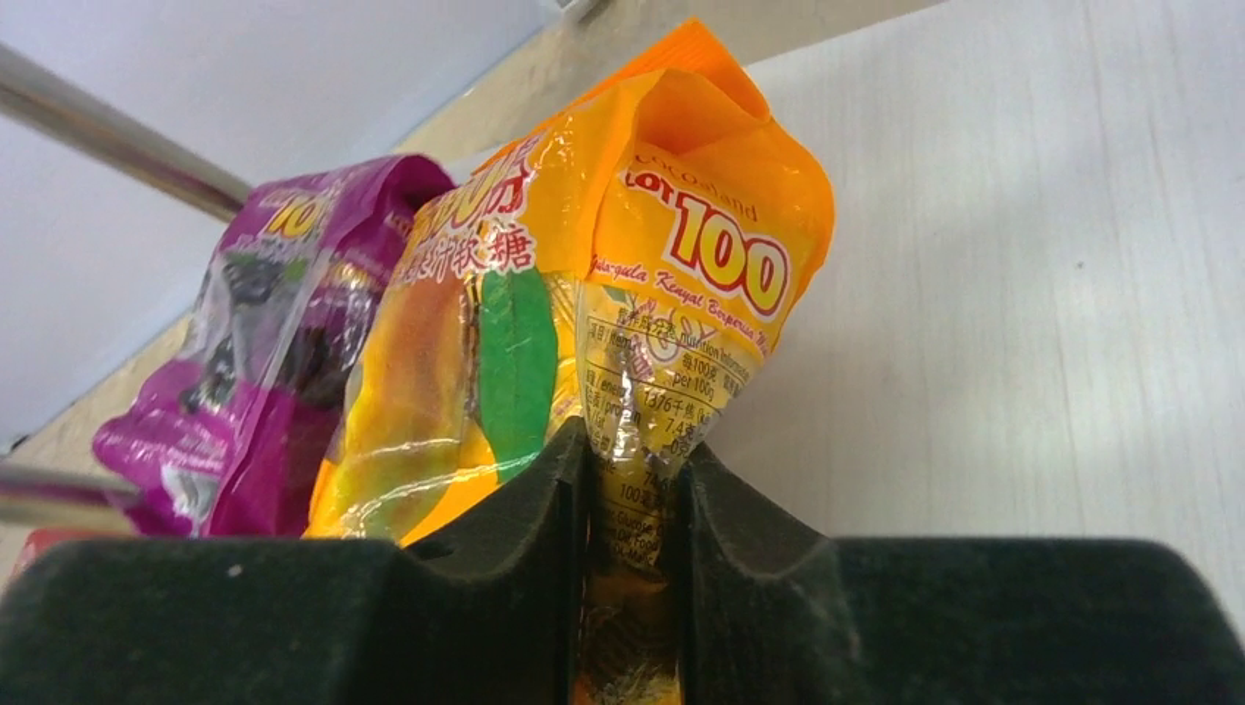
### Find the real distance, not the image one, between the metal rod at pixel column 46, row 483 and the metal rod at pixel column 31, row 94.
Best guess: 16.1 cm.

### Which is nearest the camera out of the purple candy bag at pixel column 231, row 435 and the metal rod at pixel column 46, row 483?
Going with the purple candy bag.

